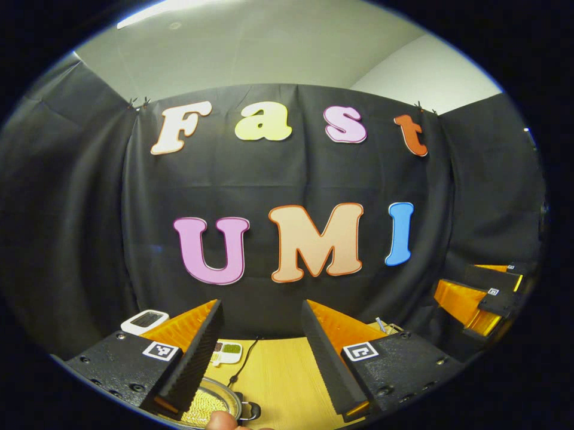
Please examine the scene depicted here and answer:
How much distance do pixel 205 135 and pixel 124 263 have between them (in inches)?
29.07

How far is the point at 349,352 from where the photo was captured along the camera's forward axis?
0.206ft

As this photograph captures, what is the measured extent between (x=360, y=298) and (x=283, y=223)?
468 mm

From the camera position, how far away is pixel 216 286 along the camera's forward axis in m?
0.634

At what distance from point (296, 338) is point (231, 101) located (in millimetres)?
1231

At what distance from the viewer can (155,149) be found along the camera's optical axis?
2.124 feet

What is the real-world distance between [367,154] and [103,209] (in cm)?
112.6

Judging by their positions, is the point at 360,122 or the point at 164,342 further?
the point at 360,122

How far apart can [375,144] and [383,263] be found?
576 millimetres

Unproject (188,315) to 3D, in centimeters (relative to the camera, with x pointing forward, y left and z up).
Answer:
(10.2, 6.6, -7.9)

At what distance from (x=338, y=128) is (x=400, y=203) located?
1.484 ft

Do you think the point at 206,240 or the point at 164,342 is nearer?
the point at 164,342

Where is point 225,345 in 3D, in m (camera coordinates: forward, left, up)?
(0.545, 0.217, -0.572)

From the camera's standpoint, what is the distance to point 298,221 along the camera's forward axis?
0.668 m

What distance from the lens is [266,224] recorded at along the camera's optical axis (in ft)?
2.199

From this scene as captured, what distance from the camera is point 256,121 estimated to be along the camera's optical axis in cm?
70.9

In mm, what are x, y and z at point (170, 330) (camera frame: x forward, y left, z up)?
(76, 65, -77)

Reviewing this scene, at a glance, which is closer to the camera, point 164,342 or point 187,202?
point 164,342

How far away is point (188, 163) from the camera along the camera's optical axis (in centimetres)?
66.4

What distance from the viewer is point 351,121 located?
75.4cm

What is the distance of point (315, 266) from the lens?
656 millimetres
